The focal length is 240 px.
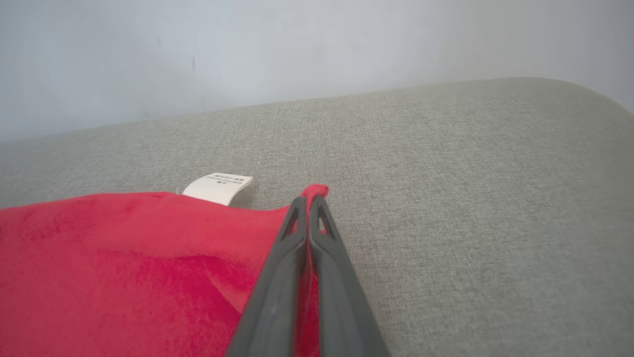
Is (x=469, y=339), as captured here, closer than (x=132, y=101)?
Yes

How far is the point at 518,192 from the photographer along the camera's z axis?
0.136 metres

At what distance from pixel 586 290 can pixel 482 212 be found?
53mm

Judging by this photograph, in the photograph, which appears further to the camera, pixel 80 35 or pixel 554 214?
pixel 80 35

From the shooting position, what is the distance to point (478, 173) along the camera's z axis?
5.81 inches

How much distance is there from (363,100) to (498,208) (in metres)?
0.142

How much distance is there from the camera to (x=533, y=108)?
0.187 meters

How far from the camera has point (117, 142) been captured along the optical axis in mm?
232

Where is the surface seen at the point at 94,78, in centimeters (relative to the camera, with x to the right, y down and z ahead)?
(-33.9, -18.1, 35.0)

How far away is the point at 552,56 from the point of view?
35.1 centimetres

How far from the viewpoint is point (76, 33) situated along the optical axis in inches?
12.01

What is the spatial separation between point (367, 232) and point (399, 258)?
2.1 centimetres

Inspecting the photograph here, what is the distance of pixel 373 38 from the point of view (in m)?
0.331

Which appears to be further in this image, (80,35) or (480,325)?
(80,35)

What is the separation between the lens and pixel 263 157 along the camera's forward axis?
18.0cm

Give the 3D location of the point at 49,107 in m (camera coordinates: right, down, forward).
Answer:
(-0.447, -0.150, 0.377)

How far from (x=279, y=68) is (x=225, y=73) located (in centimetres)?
8.2
